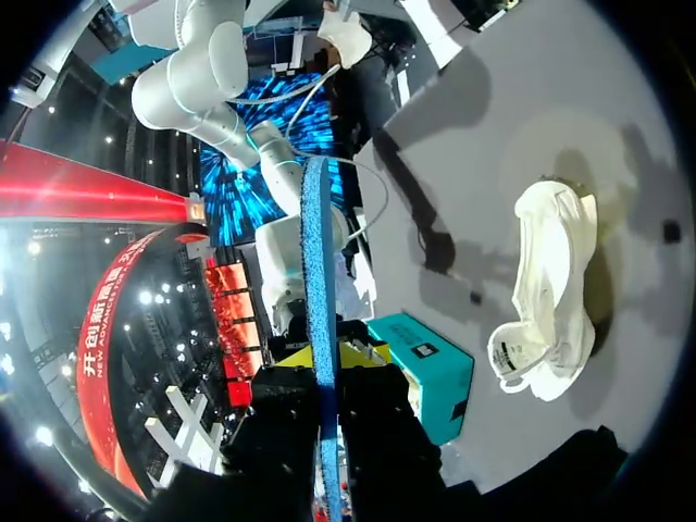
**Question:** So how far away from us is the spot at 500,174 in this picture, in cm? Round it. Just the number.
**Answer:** 28

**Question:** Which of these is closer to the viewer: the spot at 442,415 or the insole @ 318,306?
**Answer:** insole @ 318,306

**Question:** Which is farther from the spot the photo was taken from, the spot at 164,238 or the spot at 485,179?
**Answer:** spot at 164,238

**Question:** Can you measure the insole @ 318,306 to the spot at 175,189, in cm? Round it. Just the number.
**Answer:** 751

